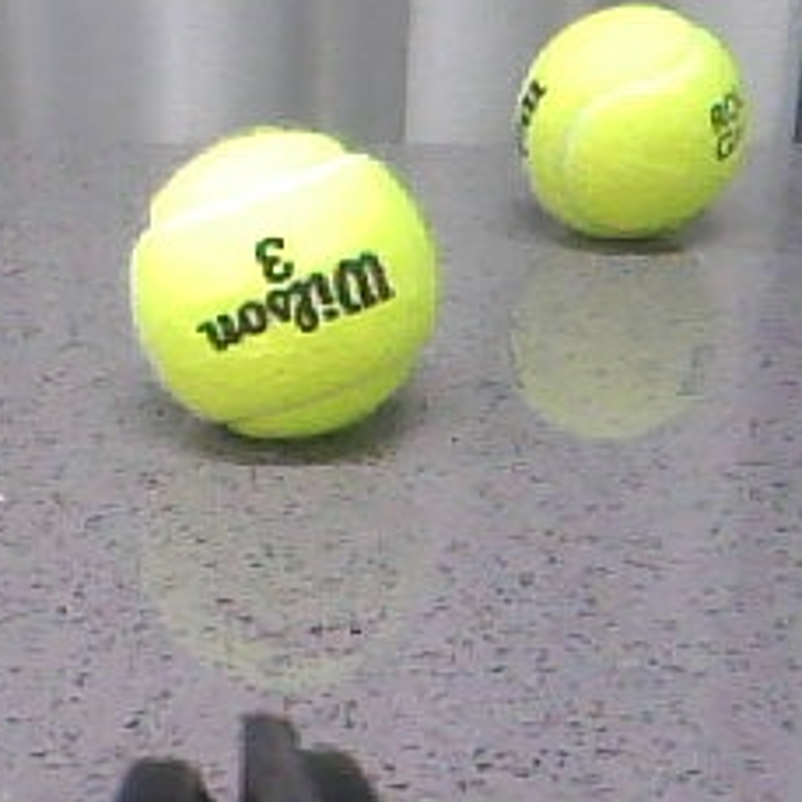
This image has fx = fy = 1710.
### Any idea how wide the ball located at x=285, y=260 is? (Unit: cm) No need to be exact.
Roughly 7cm.

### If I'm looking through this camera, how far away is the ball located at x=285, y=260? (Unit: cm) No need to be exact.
Roughly 36cm.

